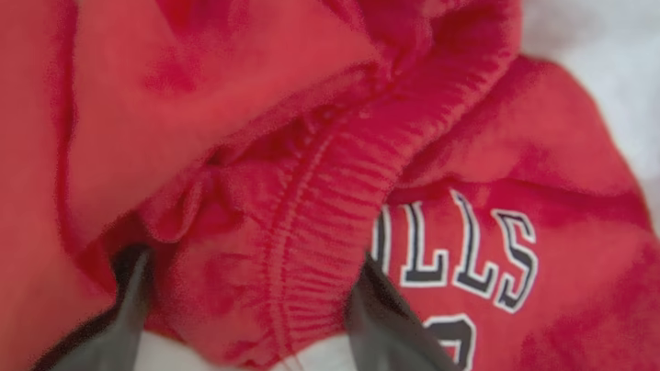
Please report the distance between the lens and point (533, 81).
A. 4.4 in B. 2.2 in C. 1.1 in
A
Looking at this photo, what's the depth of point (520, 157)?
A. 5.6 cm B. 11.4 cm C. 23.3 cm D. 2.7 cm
B
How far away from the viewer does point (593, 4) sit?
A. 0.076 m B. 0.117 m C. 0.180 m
B
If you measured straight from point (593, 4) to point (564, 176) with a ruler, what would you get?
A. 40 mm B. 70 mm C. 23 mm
A
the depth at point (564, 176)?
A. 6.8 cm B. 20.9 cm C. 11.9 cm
C
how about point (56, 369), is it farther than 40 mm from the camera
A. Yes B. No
A
